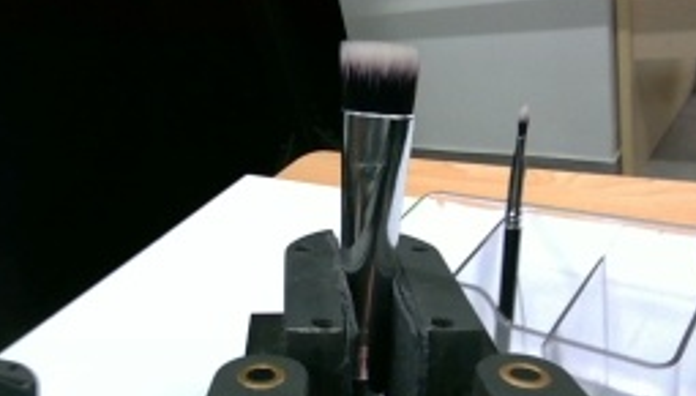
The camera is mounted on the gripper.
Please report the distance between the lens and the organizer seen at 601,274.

25.8 cm or so.

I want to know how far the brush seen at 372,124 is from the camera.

The depth is 9.0 cm.

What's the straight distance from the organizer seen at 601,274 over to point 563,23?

That's roughly 129.5 cm.

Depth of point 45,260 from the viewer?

Maybe 128.8 cm.

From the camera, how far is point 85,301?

Somewhere near 49.6 cm.

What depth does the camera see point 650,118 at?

The depth is 157.9 cm.

